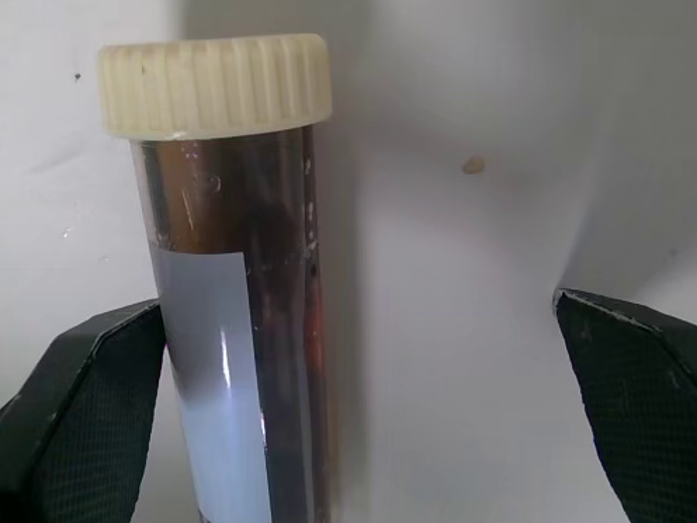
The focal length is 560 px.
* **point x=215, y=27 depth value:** 86 millimeters
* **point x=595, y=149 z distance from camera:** 94 millimeters
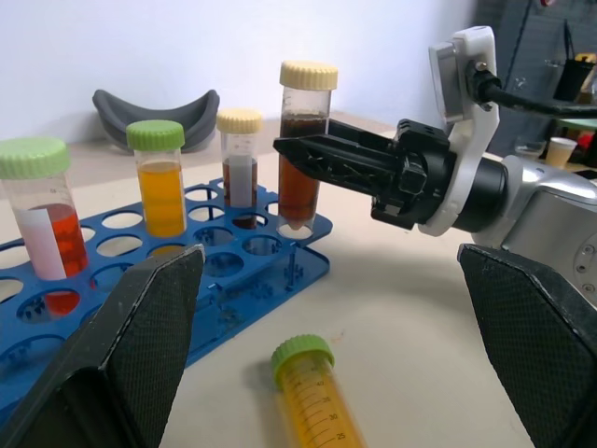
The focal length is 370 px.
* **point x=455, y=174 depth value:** 212 millimeters
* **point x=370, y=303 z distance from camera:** 265 millimeters
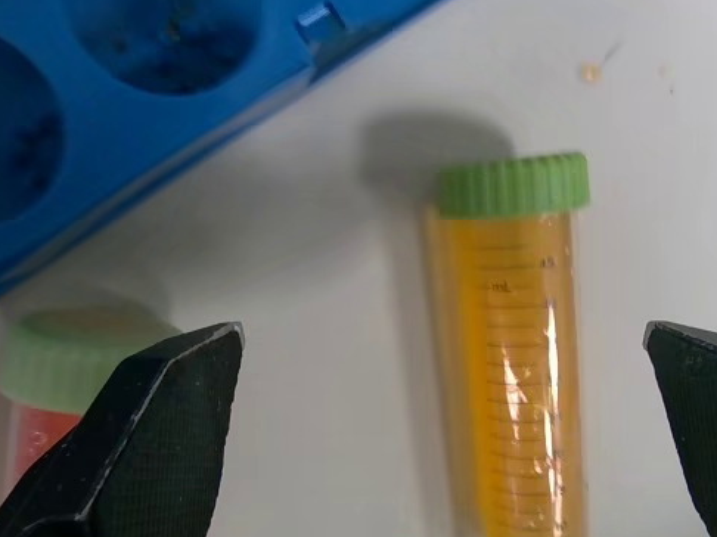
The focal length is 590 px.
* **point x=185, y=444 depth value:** 77 millimeters
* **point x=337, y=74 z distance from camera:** 136 millimeters
